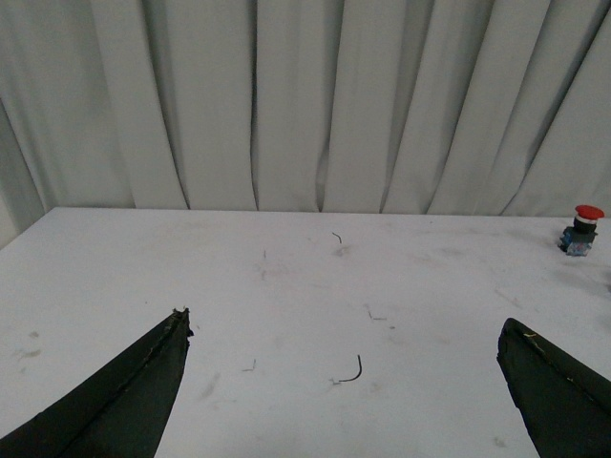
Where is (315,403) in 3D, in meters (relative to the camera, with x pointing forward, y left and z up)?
(0.365, -0.009, -0.163)

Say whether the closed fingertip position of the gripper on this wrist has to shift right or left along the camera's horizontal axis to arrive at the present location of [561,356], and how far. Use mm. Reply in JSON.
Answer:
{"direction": "right", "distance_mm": 47}

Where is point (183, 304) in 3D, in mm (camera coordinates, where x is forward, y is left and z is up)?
(481, 155, -89)

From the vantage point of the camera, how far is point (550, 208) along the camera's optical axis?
70.4 centimetres

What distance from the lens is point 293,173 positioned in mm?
645

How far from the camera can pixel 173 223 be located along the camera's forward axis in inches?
25.60

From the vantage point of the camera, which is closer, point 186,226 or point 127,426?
point 127,426

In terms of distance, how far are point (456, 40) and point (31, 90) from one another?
62.1 cm

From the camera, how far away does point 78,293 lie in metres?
0.494

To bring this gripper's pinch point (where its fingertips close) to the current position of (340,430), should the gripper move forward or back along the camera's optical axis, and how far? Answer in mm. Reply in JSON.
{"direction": "forward", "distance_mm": 241}

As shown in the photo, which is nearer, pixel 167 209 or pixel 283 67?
pixel 283 67

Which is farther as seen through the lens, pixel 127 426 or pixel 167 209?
pixel 167 209

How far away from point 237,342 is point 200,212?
1.074ft

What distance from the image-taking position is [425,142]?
2.013 ft

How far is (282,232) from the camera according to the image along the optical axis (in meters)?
0.638

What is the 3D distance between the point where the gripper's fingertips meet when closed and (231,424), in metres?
0.295

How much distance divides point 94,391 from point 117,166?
0.654 meters

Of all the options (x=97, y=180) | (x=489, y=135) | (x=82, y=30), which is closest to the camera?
(x=82, y=30)

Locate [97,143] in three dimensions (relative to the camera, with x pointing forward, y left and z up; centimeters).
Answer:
(61.3, 33.8, 14.7)

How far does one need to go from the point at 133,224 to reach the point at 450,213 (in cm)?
56.5

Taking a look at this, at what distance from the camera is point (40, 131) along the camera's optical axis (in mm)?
595

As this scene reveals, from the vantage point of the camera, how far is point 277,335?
1.448ft

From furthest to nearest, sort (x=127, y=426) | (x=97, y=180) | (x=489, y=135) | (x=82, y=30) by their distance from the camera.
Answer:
(x=97, y=180) → (x=489, y=135) → (x=82, y=30) → (x=127, y=426)

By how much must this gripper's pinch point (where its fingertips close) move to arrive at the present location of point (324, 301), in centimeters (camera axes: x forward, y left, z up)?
(39.5, -1.4, -6.5)

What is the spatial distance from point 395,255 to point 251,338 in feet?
0.891

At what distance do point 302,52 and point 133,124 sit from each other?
0.279 meters

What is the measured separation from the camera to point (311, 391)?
1.236ft
